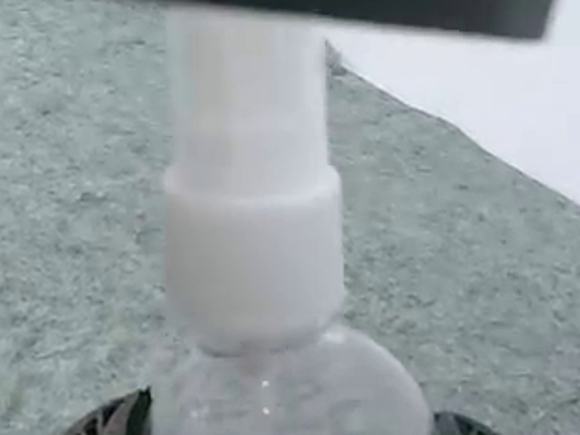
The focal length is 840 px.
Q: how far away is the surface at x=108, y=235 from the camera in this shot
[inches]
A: 13.6 in from the camera.
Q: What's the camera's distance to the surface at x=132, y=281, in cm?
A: Around 32.1 cm.
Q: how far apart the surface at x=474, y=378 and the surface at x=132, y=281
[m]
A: Around 0.136 m, point to point.
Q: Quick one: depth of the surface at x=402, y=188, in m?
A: Somewhere near 0.419 m.
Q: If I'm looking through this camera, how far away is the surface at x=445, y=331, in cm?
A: Close to 33.7 cm.
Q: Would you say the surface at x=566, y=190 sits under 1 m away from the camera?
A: Yes.
